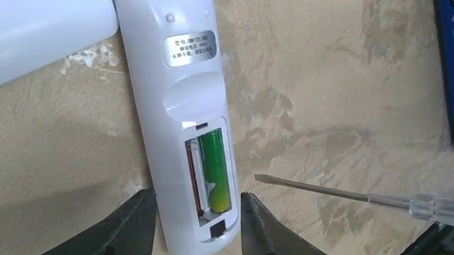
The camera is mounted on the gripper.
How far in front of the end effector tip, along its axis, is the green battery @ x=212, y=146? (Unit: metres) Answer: 0.033
